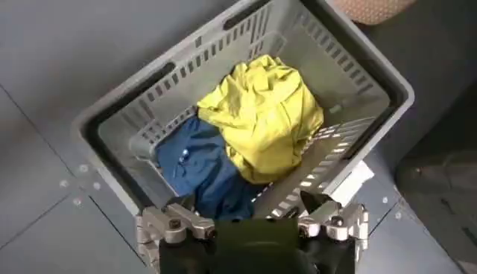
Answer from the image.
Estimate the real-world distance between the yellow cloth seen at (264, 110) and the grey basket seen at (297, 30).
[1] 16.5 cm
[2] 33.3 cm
1
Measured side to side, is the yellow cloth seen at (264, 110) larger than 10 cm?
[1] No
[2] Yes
2
